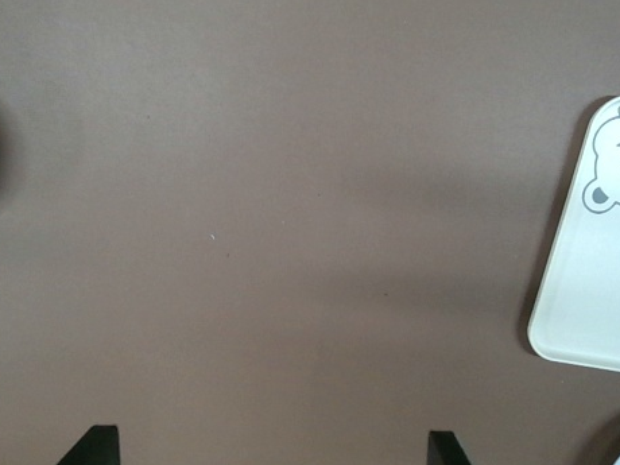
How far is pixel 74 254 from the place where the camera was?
0.51m

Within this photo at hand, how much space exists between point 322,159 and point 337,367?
0.695 feet

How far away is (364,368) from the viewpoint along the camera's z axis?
1.759 feet

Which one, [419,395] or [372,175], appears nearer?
[372,175]

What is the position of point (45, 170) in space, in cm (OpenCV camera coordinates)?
(-24.9, -5.8, 49.0)

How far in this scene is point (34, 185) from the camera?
492mm

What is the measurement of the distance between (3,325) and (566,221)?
56.8 cm

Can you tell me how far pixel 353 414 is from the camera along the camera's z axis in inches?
21.47

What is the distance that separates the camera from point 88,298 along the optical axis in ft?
1.69

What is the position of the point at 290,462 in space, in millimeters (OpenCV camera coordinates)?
(-21, 250, 554)

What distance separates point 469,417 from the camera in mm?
550

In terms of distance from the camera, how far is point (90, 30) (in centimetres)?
46.9

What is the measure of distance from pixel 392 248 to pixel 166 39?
284 millimetres

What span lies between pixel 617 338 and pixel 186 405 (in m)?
0.46

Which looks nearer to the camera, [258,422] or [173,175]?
[173,175]

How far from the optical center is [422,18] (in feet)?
1.56

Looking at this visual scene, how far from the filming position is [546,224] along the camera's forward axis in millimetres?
513

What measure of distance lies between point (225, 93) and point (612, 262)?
412 mm

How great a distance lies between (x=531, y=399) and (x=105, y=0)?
22.46 inches

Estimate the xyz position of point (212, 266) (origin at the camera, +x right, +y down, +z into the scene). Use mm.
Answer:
(-96, 33, 512)

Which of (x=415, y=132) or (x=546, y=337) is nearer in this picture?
(x=415, y=132)
